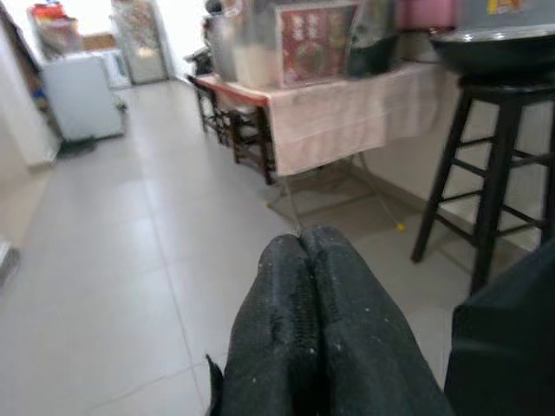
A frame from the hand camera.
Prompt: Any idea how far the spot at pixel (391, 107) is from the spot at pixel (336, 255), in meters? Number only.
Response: 1.083

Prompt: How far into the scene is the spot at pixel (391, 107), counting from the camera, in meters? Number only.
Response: 1.062

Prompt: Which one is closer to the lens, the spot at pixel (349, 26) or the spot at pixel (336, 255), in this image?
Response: spot at pixel (336, 255)

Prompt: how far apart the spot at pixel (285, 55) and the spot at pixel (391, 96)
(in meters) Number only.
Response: 0.343

